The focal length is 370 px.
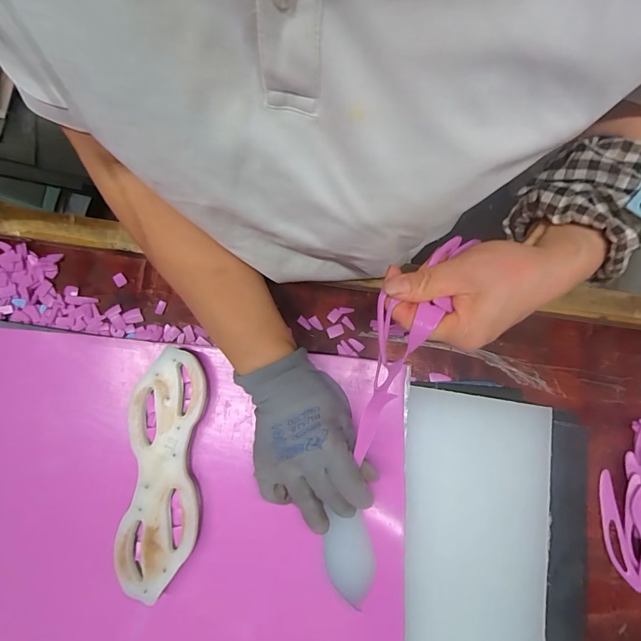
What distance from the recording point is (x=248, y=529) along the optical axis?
1.086ft

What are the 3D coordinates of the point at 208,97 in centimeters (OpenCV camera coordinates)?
(-5.4, -10.8, 18.0)

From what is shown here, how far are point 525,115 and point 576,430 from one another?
0.333 metres

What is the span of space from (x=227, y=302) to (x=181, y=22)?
0.183m

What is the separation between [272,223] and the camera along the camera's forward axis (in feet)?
0.771

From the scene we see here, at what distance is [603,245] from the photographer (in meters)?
0.236

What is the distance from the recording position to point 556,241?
0.238 metres

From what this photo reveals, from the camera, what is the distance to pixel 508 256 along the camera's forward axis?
0.757 ft

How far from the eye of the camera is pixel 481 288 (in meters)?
0.232

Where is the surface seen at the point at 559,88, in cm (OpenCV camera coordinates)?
(10.0, -9.7, 15.6)

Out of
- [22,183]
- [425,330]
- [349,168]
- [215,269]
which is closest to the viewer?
[349,168]

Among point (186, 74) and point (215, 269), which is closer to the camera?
point (186, 74)

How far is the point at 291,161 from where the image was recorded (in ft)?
0.656

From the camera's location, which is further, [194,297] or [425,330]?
[194,297]

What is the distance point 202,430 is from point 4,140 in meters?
0.592

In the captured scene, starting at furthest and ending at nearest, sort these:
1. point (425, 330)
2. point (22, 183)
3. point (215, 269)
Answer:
1. point (22, 183)
2. point (215, 269)
3. point (425, 330)

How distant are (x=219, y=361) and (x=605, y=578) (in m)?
0.414

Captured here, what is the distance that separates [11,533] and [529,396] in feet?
2.093

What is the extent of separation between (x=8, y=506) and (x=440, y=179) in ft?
2.028

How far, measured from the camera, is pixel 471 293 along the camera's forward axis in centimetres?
23.4

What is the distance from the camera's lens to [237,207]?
226 mm

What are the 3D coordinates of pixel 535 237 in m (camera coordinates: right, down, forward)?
(0.149, -0.057, 0.258)

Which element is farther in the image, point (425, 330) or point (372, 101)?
point (425, 330)
